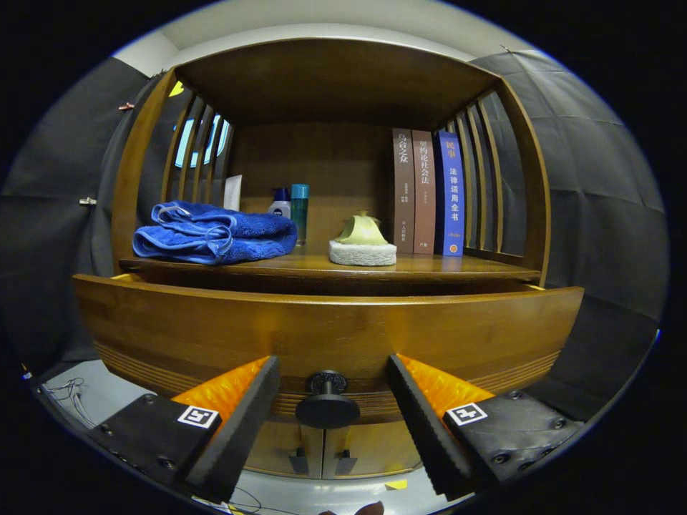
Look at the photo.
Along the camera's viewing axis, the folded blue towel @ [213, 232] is 21.7 centimeters out.
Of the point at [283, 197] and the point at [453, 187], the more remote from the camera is the point at [283, 197].
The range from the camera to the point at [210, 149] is 41.1 centimeters.
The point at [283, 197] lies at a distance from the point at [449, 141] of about 36.6 centimeters.
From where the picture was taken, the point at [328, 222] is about 55.2 centimeters away.
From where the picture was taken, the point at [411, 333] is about 14.5 centimeters away.
